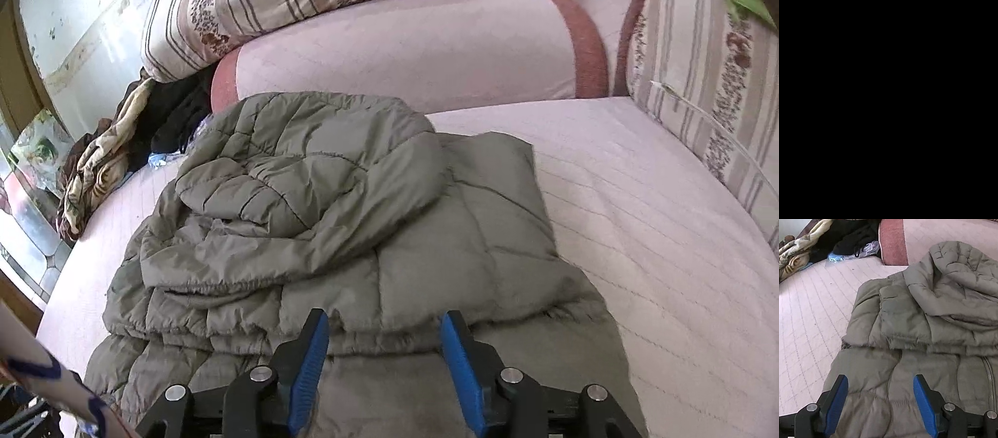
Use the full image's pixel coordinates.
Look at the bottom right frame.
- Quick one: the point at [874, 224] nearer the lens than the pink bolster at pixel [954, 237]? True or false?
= false
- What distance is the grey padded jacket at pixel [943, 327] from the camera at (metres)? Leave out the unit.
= 0.208
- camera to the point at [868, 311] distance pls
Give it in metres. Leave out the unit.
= 0.257
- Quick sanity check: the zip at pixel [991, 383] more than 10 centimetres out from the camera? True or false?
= true
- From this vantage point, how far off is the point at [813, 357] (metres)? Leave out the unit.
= 0.272
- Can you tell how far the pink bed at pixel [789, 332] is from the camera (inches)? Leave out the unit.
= 13.2
